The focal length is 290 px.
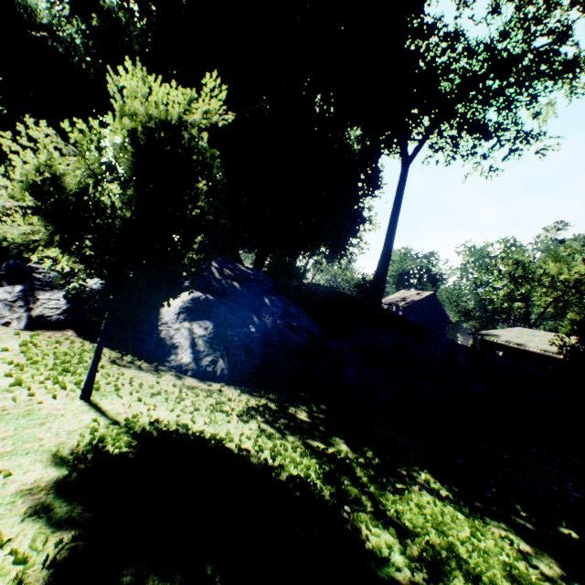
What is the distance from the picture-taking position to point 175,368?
6.87 meters

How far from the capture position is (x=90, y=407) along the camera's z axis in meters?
4.43

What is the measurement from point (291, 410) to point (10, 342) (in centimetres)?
595

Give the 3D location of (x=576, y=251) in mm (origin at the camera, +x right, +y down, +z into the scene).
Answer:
(36023, -5163, 37125)

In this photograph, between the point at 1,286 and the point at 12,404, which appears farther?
the point at 1,286

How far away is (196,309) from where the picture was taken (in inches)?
305

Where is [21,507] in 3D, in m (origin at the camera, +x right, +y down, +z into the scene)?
(-2.39, 1.90, 2.58)

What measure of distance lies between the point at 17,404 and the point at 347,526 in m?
4.62

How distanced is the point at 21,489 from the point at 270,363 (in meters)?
5.86

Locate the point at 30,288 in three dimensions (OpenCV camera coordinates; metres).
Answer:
(-6.75, -0.11, 7.54)

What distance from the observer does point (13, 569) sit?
2113 millimetres

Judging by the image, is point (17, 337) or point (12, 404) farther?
point (17, 337)

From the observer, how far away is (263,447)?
456 cm

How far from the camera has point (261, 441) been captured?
4734 mm

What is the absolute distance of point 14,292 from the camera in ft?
23.7

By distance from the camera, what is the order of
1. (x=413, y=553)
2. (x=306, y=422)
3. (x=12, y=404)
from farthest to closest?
(x=306, y=422) → (x=12, y=404) → (x=413, y=553)

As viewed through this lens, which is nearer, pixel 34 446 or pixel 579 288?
pixel 34 446

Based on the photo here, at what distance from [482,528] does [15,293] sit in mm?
10438

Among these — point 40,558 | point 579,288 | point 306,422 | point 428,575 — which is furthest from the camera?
point 579,288

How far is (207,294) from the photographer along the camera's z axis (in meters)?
8.25

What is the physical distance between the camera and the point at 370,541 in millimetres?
3301

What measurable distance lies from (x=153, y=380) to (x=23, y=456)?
9.35 feet

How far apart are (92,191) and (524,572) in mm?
7316
